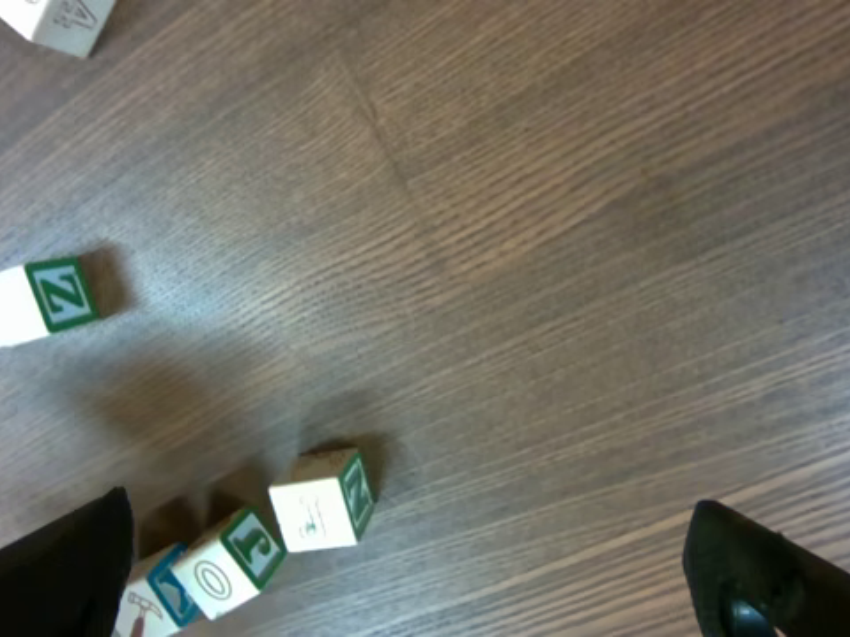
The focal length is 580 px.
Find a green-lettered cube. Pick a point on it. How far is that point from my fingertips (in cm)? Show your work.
Where the fingertips would meet: pixel (407, 527), depth: about 9.5 cm
Green-lettered cube: pixel (34, 301), depth: about 22.7 cm
Forward = object depth - fingertip depth = 22.7 - 9.5 = 13.2 cm
Right of the fingertips: about -14.9 cm
Down from the fingertips: about -4.1 cm
Distance = sqrt(forward^2 + right^2 + down^2) = sqrt(13.2^2 + (-14.9)^2 + (-4.1)^2) = 20.3 cm
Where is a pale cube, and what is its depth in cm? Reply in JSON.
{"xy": [156, 604], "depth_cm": 24.4}
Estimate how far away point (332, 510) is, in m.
0.218
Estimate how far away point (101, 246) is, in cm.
25.1
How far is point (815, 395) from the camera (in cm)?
20.5
